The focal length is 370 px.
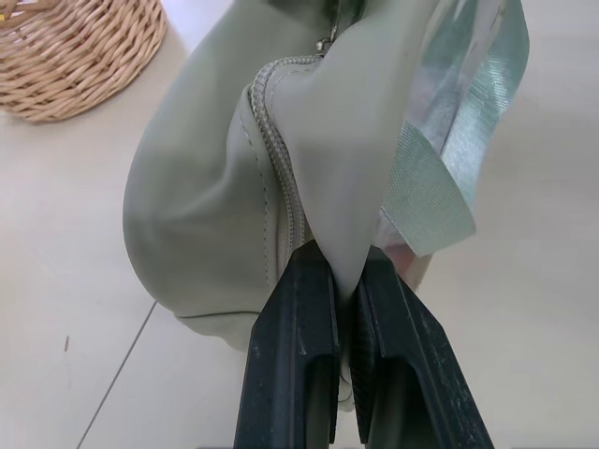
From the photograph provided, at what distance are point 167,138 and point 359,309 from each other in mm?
70

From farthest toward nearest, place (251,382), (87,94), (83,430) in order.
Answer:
1. (87,94)
2. (83,430)
3. (251,382)

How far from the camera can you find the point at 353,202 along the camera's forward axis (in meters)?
0.070

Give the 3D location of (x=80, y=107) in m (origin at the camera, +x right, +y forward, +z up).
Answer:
(-0.199, 0.329, 0.109)

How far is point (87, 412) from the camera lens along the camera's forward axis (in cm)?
20.6

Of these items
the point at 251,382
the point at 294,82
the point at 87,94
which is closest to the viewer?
the point at 251,382

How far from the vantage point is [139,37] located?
332mm

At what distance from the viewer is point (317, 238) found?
0.252 feet

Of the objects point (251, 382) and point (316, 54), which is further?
point (316, 54)

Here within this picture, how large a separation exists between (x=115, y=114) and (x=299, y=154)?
1.027 feet

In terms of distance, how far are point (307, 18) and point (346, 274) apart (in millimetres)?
82

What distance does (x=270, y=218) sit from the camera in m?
0.097

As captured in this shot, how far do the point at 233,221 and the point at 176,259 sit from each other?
2.2 cm

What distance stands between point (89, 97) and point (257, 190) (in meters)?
0.311

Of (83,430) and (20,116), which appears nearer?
(83,430)

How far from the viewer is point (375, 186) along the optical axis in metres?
0.070

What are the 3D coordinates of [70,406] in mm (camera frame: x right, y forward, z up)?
(-133, 210, -104)

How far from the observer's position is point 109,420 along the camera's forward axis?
201 millimetres

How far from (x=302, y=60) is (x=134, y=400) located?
0.658 ft

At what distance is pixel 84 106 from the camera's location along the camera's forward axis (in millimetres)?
331

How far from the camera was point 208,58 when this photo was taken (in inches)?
4.29

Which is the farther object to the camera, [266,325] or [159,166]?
[159,166]

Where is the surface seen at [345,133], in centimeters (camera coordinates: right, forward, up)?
(0.9, 7.0, 1.8)
